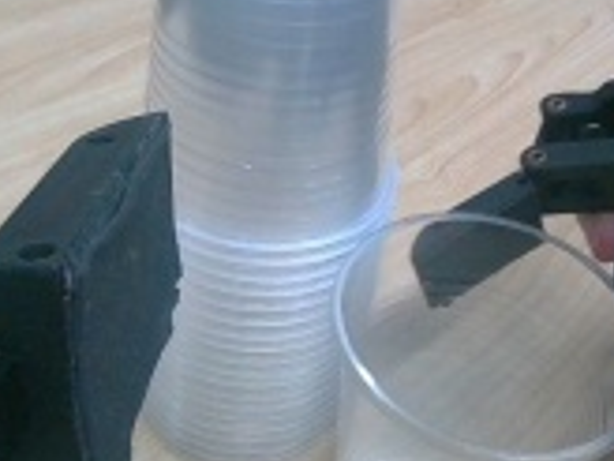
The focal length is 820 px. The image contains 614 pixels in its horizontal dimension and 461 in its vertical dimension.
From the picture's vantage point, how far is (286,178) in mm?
185

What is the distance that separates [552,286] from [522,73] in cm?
28.9

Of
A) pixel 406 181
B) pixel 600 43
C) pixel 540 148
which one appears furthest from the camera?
pixel 600 43

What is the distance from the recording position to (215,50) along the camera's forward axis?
16.9 cm

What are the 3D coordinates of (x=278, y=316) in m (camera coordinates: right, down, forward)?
(-0.007, 0.021, 0.207)

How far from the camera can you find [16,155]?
352 mm

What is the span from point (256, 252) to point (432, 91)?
26.0cm

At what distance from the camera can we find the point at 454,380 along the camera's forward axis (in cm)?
21.8

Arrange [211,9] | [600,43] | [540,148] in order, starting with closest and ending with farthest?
[211,9] → [540,148] → [600,43]

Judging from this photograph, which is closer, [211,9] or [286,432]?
[211,9]

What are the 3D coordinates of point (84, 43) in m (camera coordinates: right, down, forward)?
(-0.119, -0.100, 0.430)

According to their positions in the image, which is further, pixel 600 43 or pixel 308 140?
pixel 600 43

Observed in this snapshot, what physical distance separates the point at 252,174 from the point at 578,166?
9.1 cm

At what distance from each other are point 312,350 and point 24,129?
0.209m

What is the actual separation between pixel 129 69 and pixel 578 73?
9.99 inches

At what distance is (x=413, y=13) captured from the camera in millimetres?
500

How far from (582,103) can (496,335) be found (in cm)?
7.4

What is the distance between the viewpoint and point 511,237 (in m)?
0.197

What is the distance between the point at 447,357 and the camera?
217 millimetres

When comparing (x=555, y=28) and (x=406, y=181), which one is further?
(x=555, y=28)

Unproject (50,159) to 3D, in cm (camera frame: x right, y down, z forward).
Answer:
(-11.0, -3.1, 35.2)

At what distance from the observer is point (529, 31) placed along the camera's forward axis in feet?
1.627

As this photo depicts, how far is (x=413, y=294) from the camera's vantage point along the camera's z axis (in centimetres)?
20.8
